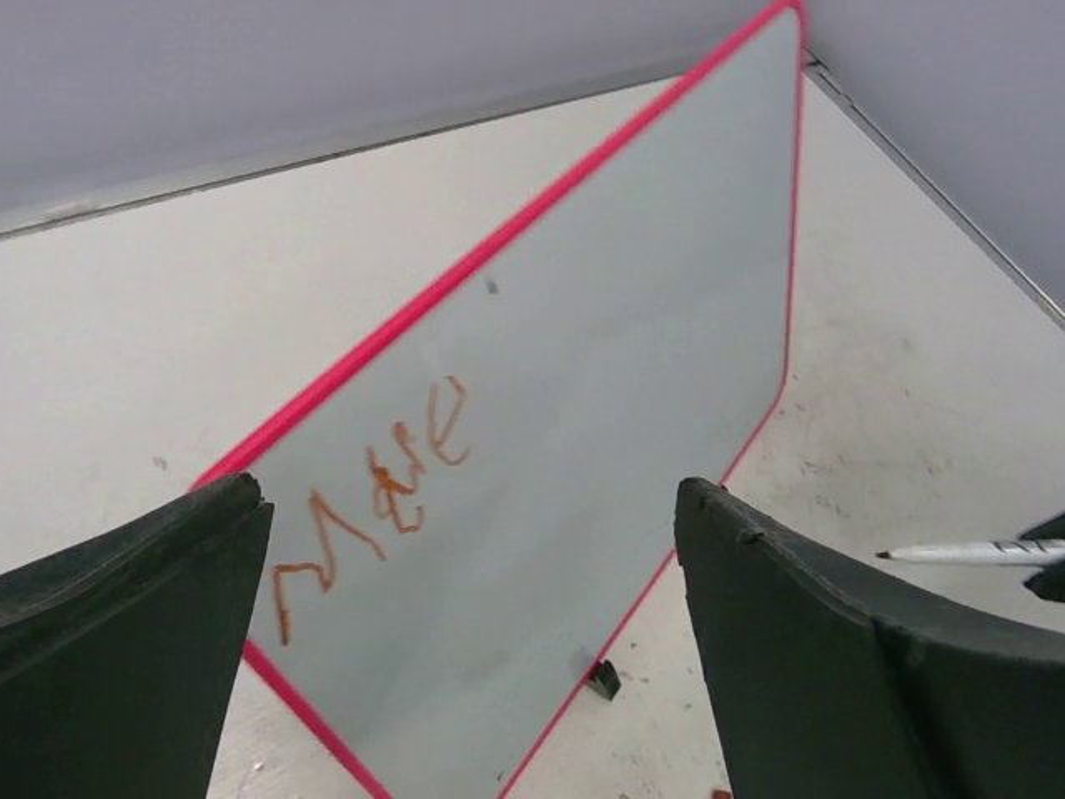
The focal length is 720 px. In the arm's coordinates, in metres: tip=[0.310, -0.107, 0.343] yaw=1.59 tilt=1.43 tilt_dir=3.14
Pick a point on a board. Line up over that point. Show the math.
Board: pixel (471, 465)
Spot straight below the gripper: (404, 661)
Gap right in the picture ~ 0.018 m
Gap up in the picture ~ 0.066 m
Picture right, in the arm's axes = (cos(yaw), sin(yaw)) = (cos(1.59), sin(1.59)) = (-0.019, 1.000)
Picture up, in the arm's axes = (-sin(yaw), cos(yaw)) = (-1.000, -0.019)
Move = gap right * picture right + gap up * picture up = 0.018 * (-0.019, 1.000) + 0.066 * (-1.000, -0.019) = (-0.066, 0.017) m
Target = tip + move = (0.310, -0.107) + (-0.066, 0.017) = (0.244, -0.090) m
Length of the move = sqrt((-0.066)**2 + 0.017**2) = 0.068 m
Lined up before the move (within 0.02 m)? 0.068 >= 0.02, so no
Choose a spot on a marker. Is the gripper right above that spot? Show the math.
Marker: pixel (980, 553)
Spot straight below the gripper: (404, 661)
Gap right in the picture ~ 0.226 m
Gap up in the picture ~ 0.040 m
Picture right, in the arm's axes = (cos(yaw), sin(yaw)) = (cos(1.59), sin(1.59)) = (-0.019, 1.000)
Picture up, in the arm's axes = (-sin(yaw), cos(yaw)) = (-1.000, -0.019)
Move = gap right * picture right + gap up * picture up = 0.226 * (-0.019, 1.000) + 0.040 * (-1.000, -0.019) = (-0.044, 0.225) m
Target = tip + move = (0.310, -0.107) + (-0.044, 0.225) = (0.266, 0.118) m
Length of the move = sqrt((-0.044)**2 + 0.225**2) = 0.229 m
Lined up (within 0.02 m)? 0.229 >= 0.02, so no
